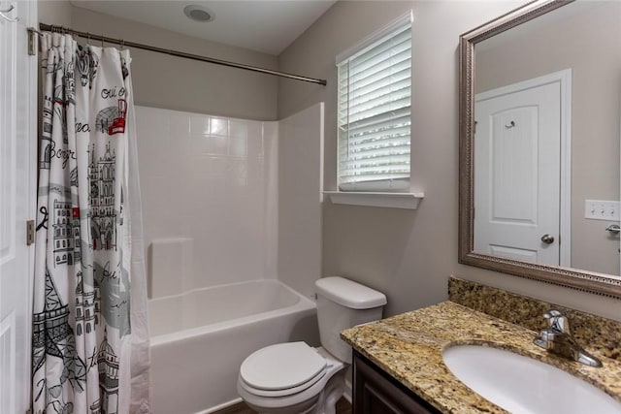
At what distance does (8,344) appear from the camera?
1029 millimetres

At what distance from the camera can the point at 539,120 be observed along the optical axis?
3.34 feet

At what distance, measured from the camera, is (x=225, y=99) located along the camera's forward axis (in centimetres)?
268

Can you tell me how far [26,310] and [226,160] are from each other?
174 centimetres

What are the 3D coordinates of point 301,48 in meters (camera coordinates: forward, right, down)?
(2.48, -0.08, -1.29)

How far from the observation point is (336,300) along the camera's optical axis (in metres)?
1.62

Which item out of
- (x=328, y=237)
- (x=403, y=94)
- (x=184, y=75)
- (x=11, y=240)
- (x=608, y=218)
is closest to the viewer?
(x=608, y=218)

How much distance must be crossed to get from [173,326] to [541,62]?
106 inches

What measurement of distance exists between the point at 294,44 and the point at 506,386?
2644 millimetres

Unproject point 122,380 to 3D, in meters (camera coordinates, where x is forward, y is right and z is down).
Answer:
(1.48, -0.91, 0.84)

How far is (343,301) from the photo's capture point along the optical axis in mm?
1573

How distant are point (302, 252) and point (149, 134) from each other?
150 centimetres

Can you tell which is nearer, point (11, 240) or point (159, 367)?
point (11, 240)

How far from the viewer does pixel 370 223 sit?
1774mm

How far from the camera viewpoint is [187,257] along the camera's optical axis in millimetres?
2514

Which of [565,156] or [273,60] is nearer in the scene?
[565,156]

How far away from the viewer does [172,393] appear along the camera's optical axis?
66.1 inches

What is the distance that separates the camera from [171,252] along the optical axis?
244 cm

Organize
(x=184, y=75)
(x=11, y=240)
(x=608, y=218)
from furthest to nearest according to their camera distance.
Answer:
(x=184, y=75), (x=11, y=240), (x=608, y=218)

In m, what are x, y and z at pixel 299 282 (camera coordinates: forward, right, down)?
(2.48, -0.09, 0.62)

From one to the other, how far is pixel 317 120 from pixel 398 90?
73 cm

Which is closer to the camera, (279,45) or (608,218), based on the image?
(608,218)

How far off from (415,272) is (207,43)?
248 cm
